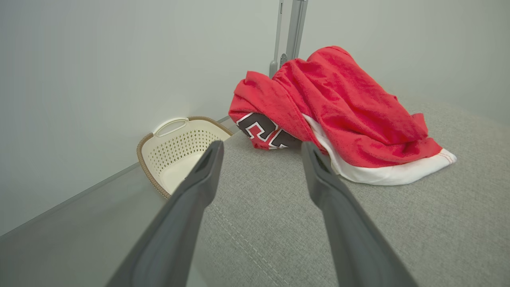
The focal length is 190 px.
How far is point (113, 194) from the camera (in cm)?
54.4
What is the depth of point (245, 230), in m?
0.197
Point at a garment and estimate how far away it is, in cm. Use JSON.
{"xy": [324, 105], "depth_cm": 20.6}
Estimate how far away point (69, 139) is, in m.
0.429
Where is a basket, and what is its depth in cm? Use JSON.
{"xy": [170, 150], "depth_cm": 64.9}
